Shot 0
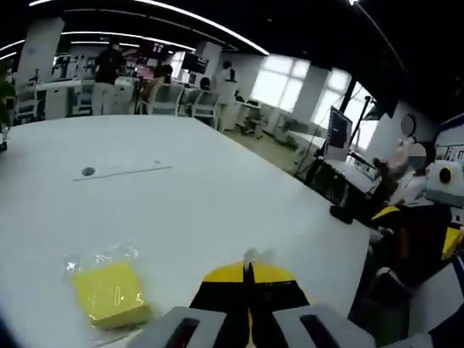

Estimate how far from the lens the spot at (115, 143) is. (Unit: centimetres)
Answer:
roughly 53 cm
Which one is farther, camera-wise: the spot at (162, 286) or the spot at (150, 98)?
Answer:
the spot at (150, 98)
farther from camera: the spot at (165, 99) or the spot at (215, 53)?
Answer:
the spot at (215, 53)
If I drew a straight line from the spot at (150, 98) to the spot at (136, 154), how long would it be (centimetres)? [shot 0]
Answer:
roughly 214 cm
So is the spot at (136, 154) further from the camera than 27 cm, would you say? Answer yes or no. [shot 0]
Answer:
yes
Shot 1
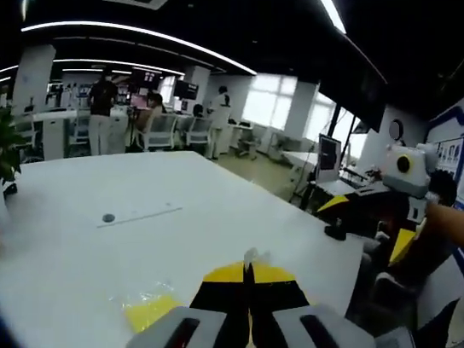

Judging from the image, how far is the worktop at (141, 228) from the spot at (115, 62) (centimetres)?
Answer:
roughly 639 cm
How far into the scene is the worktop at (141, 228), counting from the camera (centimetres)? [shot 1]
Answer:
roughly 43 cm
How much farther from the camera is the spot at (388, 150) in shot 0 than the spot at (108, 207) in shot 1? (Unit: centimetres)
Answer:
251 cm
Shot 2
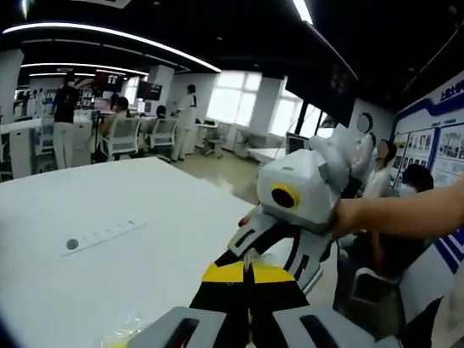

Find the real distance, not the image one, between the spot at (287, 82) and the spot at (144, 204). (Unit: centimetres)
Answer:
roughly 69 cm
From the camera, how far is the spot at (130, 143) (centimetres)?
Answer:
roughly 237 cm
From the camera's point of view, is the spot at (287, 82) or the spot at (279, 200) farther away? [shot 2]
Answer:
the spot at (287, 82)
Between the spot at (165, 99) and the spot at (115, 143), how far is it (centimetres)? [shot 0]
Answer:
roughly 213 cm
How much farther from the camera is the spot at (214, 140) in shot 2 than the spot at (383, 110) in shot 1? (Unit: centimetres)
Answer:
384 cm
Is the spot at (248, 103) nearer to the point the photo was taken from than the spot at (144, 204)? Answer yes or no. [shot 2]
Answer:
no
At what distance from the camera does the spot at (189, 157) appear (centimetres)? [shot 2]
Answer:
roughly 413 cm
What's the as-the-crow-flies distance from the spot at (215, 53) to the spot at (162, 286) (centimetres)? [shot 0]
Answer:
roughly 707 cm
